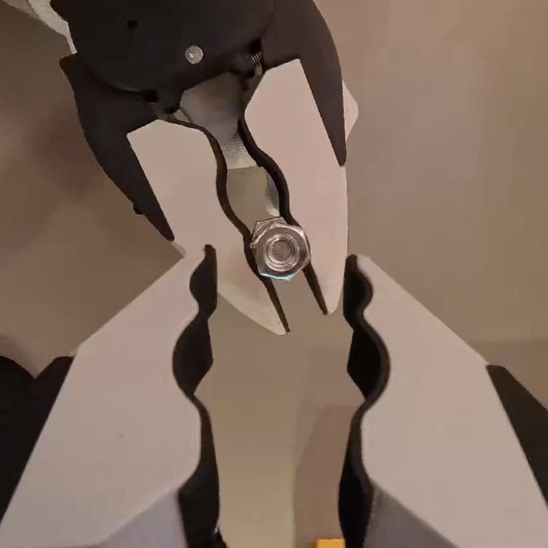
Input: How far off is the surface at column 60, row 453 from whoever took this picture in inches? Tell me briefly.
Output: 2.9 inches or so.
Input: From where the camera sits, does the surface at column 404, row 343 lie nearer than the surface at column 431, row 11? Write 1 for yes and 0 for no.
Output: 1
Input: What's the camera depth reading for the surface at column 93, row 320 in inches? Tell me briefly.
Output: Somewhere near 14.0 inches.
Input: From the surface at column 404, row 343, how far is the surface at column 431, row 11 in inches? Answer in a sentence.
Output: The distance is about 12.3 inches.
